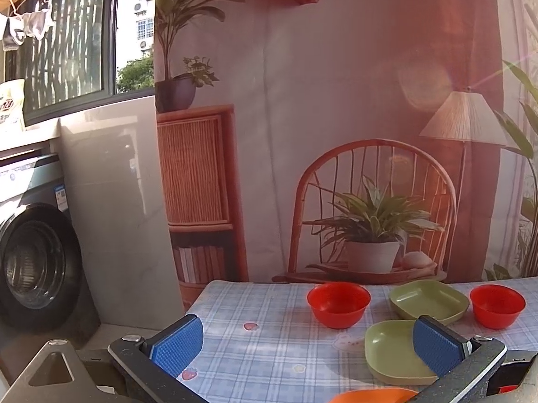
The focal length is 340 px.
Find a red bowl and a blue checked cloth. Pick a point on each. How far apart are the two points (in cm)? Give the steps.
Red bowl: at (334, 298), depth ~ 66.5 cm
Blue checked cloth: at (266, 357), depth ~ 53.7 cm
Difference across the image ~ 14.5 cm
Depth difference = 66.5 - 53.7 = 12.8 cm
Straight-line distance = sqrt(difference across the image**2 + depth difference**2) = sqrt(14.5**2 + 12.8**2) = 19.3 cm
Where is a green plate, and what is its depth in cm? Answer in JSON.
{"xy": [414, 300], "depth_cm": 67.7}
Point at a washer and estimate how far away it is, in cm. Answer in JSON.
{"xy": [17, 237], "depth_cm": 93.1}
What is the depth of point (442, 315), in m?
0.63
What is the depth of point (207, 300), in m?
0.72
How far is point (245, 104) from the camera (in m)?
0.73
